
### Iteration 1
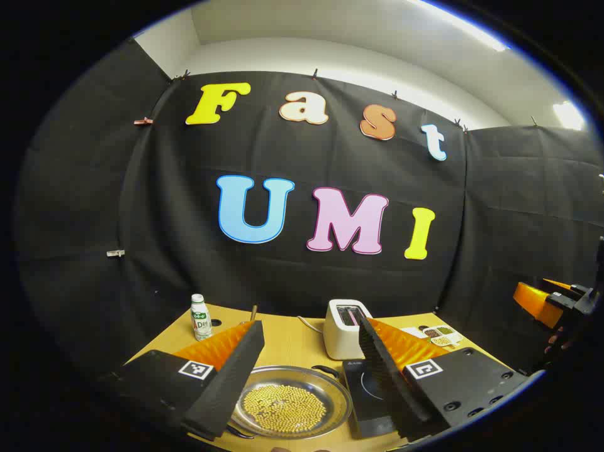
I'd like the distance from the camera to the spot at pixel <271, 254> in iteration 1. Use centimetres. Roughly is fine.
around 84cm

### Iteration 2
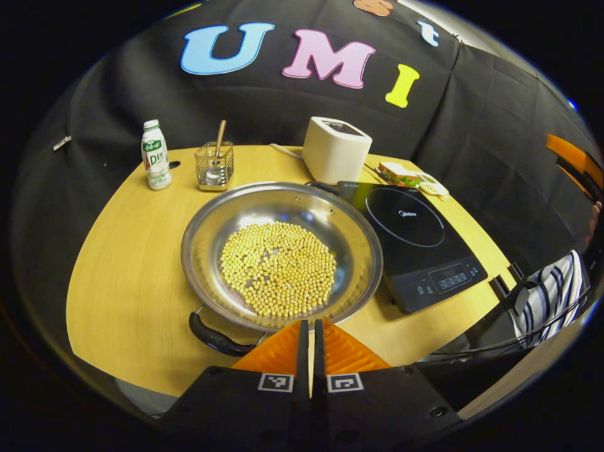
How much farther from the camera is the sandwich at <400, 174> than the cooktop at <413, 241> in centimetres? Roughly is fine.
around 23cm
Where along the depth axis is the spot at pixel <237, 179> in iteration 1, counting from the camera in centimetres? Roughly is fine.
around 80cm
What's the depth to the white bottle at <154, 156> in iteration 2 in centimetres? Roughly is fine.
around 35cm
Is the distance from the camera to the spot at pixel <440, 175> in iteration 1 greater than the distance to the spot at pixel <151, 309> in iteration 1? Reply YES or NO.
YES
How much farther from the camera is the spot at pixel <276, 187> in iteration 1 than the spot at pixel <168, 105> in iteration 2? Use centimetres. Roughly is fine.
34cm
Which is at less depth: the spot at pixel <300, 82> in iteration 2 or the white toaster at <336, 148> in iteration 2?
the white toaster at <336, 148> in iteration 2
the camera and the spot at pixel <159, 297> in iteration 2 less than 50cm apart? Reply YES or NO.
YES
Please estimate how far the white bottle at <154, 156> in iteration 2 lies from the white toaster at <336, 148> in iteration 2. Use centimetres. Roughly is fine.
around 43cm
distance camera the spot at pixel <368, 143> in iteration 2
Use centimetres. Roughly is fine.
around 43cm
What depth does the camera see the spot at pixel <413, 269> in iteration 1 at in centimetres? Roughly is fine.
around 88cm
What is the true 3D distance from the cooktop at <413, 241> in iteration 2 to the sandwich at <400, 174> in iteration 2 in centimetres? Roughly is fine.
around 33cm
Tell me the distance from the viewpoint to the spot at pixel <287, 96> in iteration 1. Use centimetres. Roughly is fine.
around 79cm
